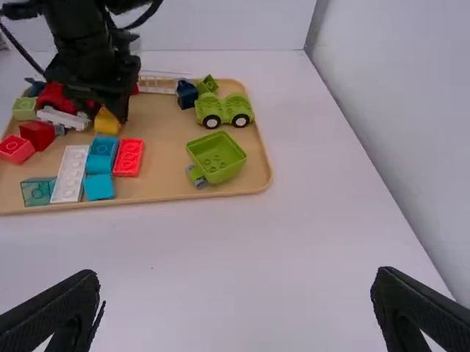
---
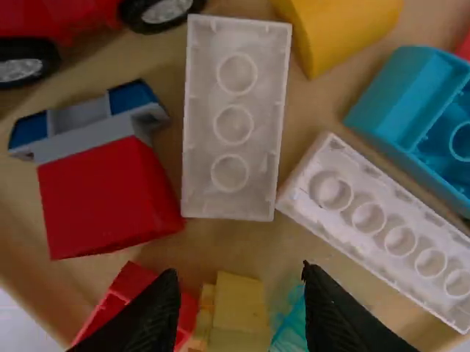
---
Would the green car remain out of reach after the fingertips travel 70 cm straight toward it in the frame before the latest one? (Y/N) N
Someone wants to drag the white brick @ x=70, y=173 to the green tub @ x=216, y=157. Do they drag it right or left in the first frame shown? right
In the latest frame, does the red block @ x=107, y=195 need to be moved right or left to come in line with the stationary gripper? right
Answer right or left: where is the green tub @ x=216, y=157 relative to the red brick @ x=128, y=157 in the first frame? right
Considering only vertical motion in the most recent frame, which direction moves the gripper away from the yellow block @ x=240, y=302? up
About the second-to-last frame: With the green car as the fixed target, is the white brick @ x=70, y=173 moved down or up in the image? up
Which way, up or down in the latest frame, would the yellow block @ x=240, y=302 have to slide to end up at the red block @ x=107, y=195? up
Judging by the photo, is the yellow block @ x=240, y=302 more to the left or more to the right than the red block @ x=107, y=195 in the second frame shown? right
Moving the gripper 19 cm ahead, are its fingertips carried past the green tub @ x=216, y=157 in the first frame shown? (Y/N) N
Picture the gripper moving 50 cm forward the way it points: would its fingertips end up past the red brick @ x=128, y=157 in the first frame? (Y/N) Y
